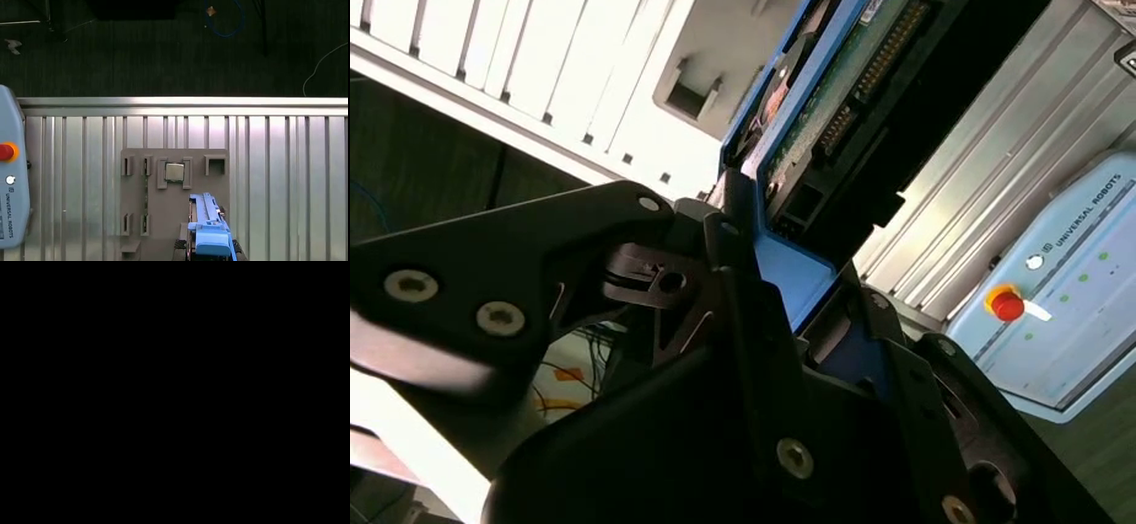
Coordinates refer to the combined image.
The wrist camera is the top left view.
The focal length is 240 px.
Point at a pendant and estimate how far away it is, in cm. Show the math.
Location: (9, 200)
Endpoints: (15, 98), (15, 247)
Span in the image = 247 - 98 = 149 px
Physical span ≈ 26.8 cm
Depth = focal length * physical span / span in the image = 240 * 26.8 / 149 = 43.2 cm
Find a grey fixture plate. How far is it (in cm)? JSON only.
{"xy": [174, 200], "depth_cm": 45.3}
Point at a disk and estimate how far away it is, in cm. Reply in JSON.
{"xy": [208, 232], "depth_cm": 12.7}
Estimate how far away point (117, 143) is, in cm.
46.2
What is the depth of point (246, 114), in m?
0.47
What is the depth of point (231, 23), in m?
1.31
